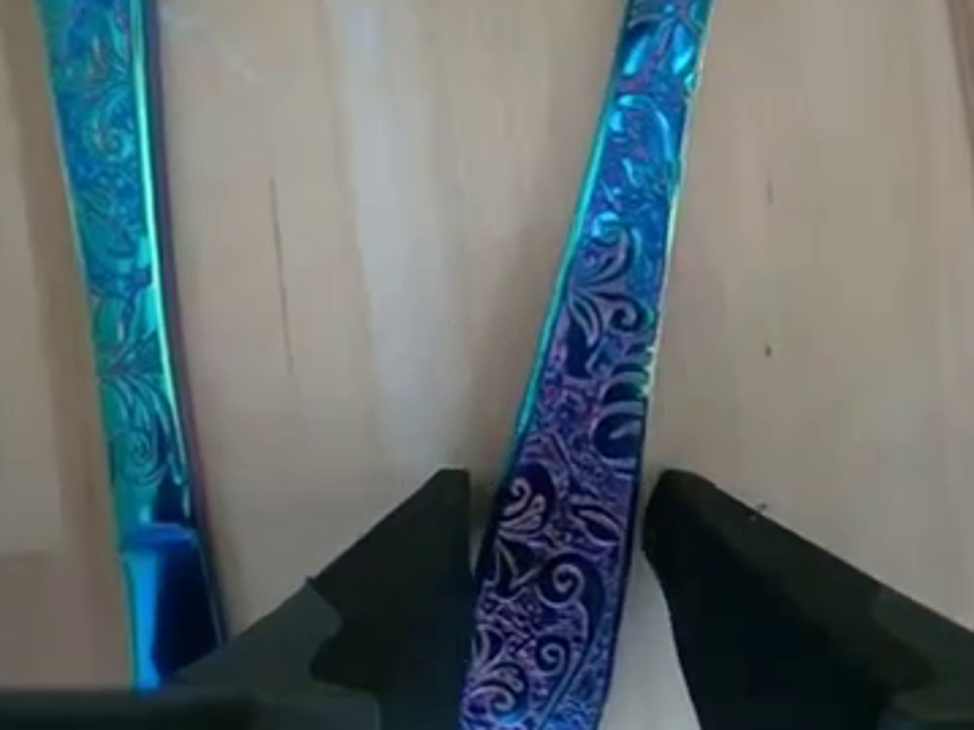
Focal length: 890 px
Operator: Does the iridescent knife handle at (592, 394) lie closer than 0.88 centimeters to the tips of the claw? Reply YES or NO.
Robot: NO
